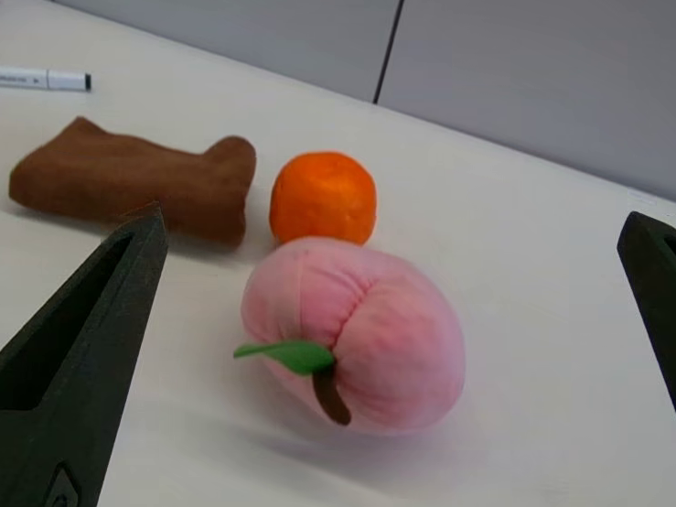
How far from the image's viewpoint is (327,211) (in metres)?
0.372

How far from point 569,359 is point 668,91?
0.327 m

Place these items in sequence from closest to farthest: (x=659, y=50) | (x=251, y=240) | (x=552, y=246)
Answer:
(x=251, y=240), (x=552, y=246), (x=659, y=50)

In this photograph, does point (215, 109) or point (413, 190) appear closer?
point (413, 190)

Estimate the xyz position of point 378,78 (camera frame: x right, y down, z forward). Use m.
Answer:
(0.043, -0.188, 0.635)

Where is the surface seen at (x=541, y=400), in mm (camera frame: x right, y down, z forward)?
(120, 86, 345)

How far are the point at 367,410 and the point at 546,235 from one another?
29.7cm

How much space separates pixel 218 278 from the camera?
14.84 inches

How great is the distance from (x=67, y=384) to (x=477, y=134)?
1.979 feet

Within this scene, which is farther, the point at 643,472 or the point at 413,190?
the point at 413,190

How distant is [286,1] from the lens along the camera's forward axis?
2.031ft

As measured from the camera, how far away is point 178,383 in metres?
0.307

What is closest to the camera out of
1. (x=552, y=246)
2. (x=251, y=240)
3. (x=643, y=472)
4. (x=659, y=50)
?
(x=643, y=472)

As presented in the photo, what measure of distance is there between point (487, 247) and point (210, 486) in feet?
0.927

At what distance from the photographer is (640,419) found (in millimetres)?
348

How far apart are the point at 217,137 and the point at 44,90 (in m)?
0.165

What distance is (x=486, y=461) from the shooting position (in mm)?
305

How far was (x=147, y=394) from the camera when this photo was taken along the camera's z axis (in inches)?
11.74

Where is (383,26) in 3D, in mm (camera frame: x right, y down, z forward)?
(47, -232, 603)

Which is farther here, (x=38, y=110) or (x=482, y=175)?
(x=482, y=175)

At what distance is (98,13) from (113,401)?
2.356 feet

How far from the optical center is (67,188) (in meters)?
0.374

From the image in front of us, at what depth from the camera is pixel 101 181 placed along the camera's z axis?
0.374 metres
